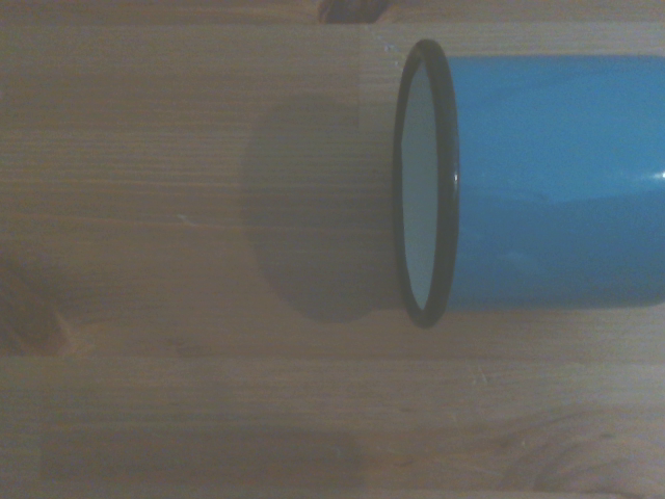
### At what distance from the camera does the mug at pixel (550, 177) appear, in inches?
6in

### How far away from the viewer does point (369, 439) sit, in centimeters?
24cm

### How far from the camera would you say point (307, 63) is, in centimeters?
26cm

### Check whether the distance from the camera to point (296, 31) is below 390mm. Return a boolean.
true

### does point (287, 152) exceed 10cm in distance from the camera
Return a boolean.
true

